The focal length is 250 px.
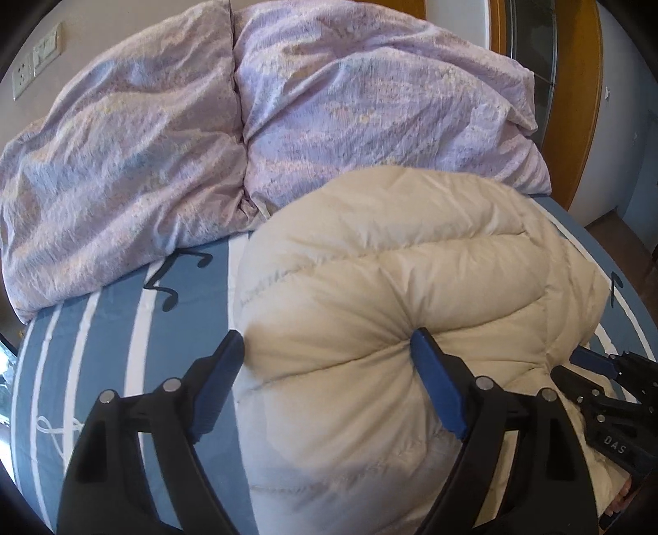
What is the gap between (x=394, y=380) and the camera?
98 mm

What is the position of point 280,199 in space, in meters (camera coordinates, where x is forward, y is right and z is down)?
(0.309, -0.060, -0.087)

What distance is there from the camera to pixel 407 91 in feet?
0.776

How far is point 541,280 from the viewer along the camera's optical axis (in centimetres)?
10.7

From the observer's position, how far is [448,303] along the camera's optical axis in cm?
10.7

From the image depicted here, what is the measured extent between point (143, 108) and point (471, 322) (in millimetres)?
379

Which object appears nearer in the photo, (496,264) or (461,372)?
(461,372)

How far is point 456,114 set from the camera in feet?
0.836

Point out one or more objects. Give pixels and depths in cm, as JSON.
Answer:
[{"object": "cream puffer jacket", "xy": [391, 313], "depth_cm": 10.7}, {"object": "blue striped bed", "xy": [123, 329], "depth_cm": 22.5}]

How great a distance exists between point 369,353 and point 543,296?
113 millimetres

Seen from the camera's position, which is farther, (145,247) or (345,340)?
(145,247)

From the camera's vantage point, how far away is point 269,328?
10.9 centimetres

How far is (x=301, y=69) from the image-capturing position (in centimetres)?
21.9

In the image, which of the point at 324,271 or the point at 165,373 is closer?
the point at 324,271

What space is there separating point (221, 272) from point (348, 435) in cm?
24.6

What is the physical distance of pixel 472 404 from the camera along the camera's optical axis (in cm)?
6.3

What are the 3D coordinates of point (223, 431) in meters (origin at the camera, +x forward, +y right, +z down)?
(0.159, -0.084, 0.130)

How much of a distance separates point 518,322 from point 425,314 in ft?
0.188
